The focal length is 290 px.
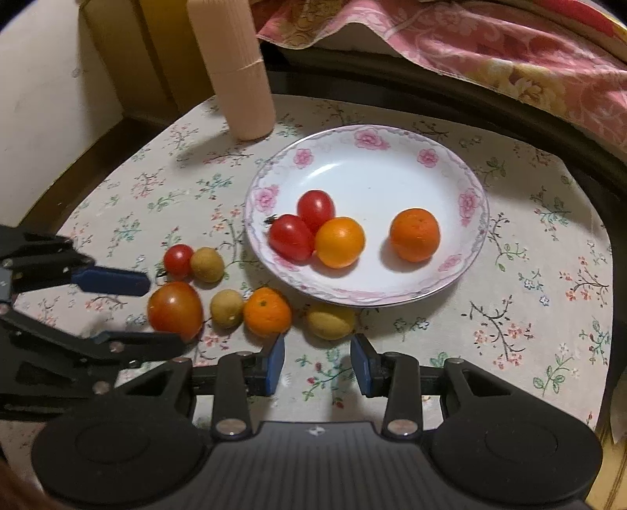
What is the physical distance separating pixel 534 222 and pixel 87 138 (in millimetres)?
1252

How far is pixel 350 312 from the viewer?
0.177 meters

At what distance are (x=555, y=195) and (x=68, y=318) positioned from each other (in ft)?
1.640

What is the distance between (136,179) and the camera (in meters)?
0.309

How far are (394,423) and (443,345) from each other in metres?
0.132

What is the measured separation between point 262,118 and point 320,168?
0.355ft

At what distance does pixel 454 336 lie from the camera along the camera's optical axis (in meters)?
0.175

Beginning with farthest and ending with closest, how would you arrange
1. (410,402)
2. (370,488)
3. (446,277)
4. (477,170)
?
1. (477,170)
2. (446,277)
3. (410,402)
4. (370,488)

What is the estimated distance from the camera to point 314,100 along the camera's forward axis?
1.025 feet

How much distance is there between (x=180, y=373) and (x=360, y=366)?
0.220 feet

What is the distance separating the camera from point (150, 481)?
35mm

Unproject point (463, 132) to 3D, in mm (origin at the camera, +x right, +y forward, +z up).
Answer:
(144, 238, 138)

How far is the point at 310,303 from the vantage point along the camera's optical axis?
0.204 meters

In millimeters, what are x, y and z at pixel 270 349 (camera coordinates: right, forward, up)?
(-19, 116, -32)

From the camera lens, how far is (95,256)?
0.829ft

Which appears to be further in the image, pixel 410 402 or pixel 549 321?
pixel 549 321

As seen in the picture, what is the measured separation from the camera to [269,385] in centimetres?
9.7

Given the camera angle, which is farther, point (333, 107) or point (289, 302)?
point (333, 107)

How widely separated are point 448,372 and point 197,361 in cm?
17.0

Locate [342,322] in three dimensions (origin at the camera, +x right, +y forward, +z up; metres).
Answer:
(0.015, 0.172, -0.030)

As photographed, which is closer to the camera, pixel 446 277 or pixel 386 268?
pixel 446 277

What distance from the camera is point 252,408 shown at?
0.170 meters

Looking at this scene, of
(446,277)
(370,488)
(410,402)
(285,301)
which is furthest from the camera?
(285,301)
